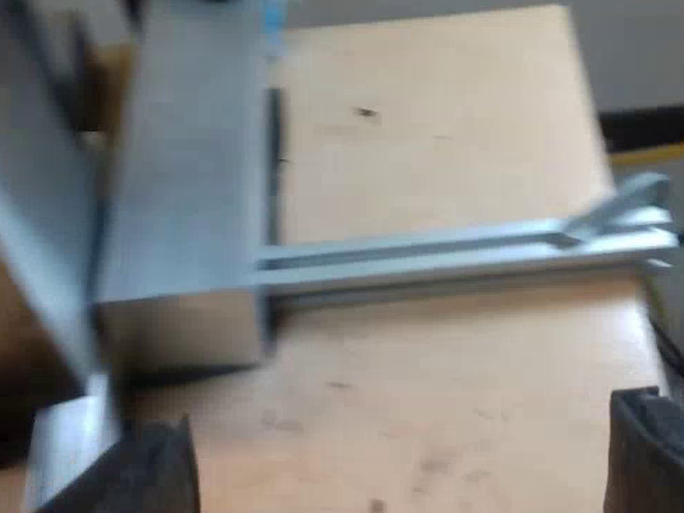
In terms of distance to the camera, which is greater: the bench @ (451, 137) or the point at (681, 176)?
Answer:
The point at (681, 176) sits farther back.
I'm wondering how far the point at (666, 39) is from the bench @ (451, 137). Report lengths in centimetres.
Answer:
Close to 87.4 cm.
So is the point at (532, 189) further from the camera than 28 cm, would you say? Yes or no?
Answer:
yes
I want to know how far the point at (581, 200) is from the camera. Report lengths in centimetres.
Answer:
It's roughly 56.0 cm from the lens.
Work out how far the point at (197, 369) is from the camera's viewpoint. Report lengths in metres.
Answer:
Roughly 0.505 m.
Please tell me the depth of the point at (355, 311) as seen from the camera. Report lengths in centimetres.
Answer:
I'd estimate 52.4 cm.
